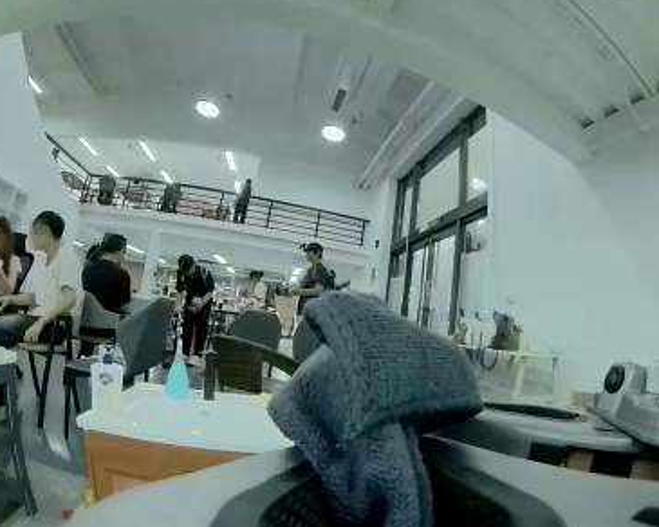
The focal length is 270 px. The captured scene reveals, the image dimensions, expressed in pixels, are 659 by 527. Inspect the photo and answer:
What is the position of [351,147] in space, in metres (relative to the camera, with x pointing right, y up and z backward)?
(0.446, 2.722, -6.213)

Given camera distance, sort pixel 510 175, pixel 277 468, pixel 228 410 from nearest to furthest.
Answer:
pixel 277 468
pixel 228 410
pixel 510 175

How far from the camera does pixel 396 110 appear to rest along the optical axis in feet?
16.44

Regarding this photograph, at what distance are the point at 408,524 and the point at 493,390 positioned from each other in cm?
205.0

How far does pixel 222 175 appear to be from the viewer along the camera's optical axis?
6.49 metres

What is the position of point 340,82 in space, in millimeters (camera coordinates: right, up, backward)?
(95, 3178, -4433)

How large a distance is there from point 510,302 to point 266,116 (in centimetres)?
566.8

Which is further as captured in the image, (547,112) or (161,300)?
(547,112)

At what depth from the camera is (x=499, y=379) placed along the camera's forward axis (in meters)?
1.55

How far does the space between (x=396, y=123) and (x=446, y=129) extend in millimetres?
1227

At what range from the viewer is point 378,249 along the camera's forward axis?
6.22 m

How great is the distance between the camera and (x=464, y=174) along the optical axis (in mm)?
3978

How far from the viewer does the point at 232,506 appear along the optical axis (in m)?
0.06

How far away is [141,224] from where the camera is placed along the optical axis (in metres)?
5.89

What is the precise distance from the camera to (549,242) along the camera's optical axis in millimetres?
1975

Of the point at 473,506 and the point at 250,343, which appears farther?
the point at 250,343

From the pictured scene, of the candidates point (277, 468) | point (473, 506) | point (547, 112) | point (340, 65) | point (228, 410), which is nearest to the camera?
point (473, 506)

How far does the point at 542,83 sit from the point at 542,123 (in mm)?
321

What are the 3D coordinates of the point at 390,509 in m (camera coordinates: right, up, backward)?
(0.016, -0.075, -0.062)

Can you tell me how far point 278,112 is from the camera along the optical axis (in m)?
5.44

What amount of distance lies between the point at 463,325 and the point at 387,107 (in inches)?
183.07

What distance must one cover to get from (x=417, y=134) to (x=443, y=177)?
1.02 m

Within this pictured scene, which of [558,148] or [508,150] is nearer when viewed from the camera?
[558,148]
